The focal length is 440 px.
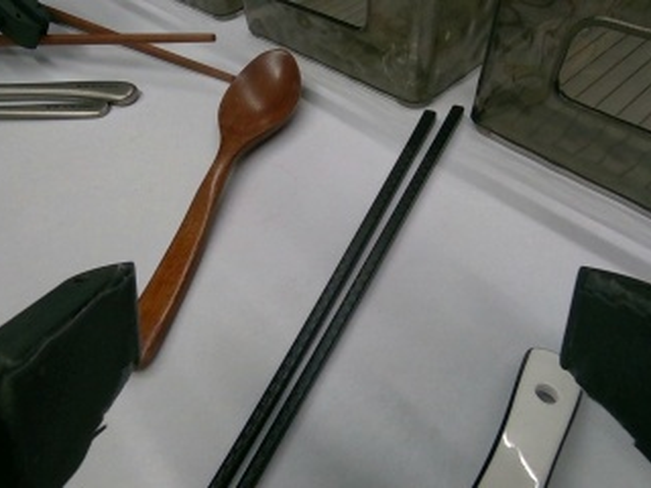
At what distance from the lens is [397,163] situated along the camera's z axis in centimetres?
20.4

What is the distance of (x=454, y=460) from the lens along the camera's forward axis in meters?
0.13

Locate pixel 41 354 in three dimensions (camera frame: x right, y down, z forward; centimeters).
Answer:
(-3.6, 1.4, 5.3)

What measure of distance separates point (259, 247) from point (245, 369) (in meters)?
0.05

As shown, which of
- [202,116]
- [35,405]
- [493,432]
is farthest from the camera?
[202,116]

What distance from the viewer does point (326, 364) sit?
14.9cm

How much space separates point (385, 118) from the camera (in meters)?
0.23

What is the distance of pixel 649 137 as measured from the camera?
16.2 cm

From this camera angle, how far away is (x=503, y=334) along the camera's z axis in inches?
5.96

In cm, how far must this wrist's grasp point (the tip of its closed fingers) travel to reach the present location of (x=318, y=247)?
6.8

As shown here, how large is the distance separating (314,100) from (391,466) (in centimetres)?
18.6

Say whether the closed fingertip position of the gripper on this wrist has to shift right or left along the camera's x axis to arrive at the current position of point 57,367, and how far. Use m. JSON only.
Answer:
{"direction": "left", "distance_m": 0.039}

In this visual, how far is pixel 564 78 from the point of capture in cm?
18.6

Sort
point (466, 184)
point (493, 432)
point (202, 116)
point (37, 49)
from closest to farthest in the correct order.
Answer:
point (493, 432) → point (466, 184) → point (202, 116) → point (37, 49)

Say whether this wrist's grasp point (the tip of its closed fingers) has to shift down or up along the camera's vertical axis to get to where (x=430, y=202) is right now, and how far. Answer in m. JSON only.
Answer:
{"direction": "up", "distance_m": 0.024}

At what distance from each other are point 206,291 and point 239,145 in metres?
0.07

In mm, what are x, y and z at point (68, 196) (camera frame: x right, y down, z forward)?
(-128, -24, 213)

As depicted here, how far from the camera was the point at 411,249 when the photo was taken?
17.6 centimetres

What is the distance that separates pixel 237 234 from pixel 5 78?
0.24 m

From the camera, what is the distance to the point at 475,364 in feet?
0.48

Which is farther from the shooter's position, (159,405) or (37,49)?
(37,49)

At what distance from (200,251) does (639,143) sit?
0.17 meters

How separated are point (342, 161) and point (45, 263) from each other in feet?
0.46

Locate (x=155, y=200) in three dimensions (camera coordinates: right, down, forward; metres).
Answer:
(-0.080, -0.021, 0.206)

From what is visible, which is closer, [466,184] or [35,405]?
[35,405]

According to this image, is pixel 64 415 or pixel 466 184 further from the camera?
pixel 466 184

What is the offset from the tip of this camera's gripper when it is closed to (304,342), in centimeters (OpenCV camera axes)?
(-1.1, 2.7, 4.0)
